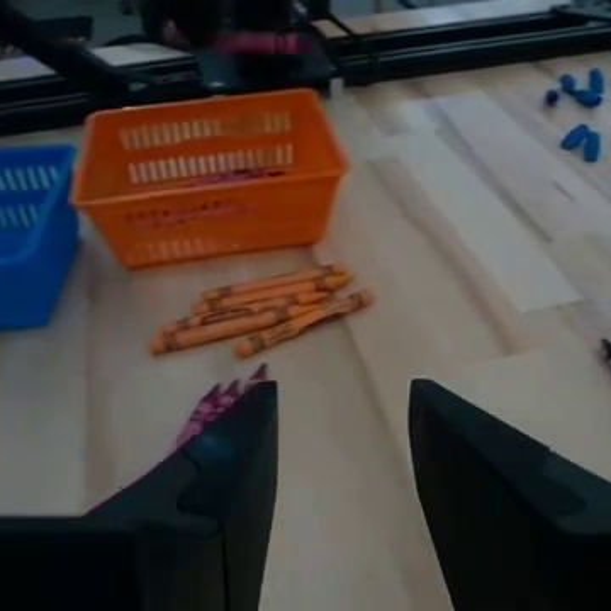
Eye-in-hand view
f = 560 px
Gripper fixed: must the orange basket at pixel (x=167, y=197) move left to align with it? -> no
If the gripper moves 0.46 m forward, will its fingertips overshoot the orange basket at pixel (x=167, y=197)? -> yes
